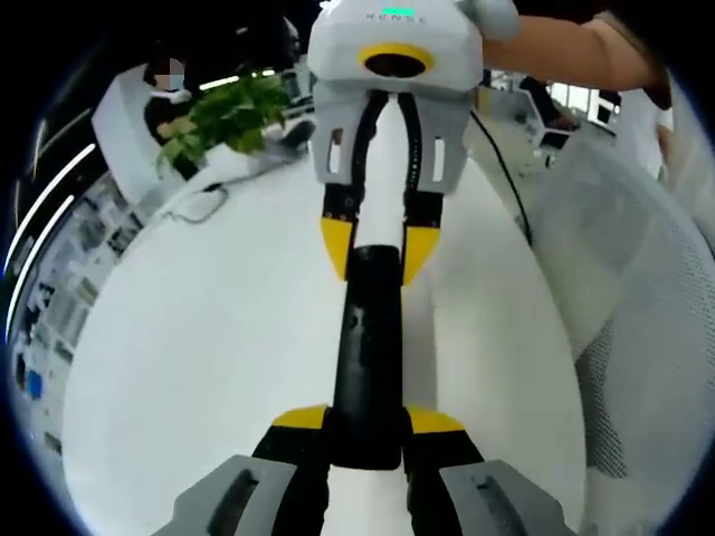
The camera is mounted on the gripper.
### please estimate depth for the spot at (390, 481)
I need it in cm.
12.6 cm

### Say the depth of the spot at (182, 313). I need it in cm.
26.0 cm

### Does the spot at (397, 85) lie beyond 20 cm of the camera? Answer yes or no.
No

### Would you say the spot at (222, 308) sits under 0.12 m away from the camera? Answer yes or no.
No

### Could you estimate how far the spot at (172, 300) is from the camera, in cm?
28.2 cm

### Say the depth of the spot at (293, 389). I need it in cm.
18.1 cm

